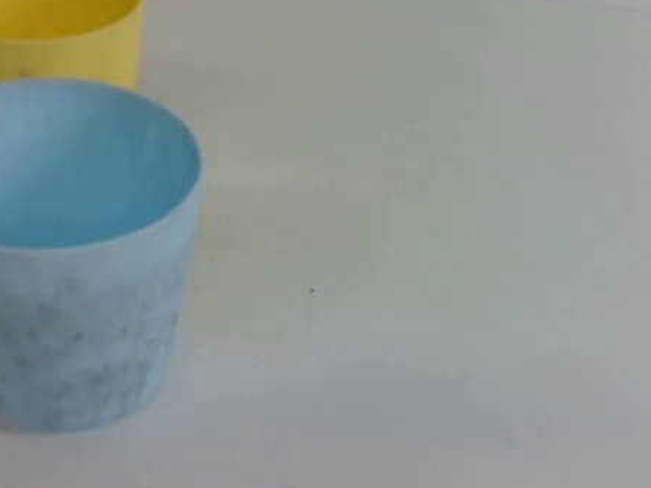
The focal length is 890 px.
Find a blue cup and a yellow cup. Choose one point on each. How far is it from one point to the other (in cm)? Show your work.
Blue cup: at (53, 252), depth ≈ 20.8 cm
Yellow cup: at (31, 21), depth ≈ 33.8 cm
Gap in the image plane ≈ 10.5 cm
Depth gap = 33.8 - 20.8 = 13.0 cm
Distance = sqrt(gap in the image plane^2 + depth gap^2) = sqrt(10.5^2 + 13.0^2) = 16.7 cm
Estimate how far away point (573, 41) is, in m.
0.508
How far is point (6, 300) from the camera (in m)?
0.218
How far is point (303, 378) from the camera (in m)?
0.301
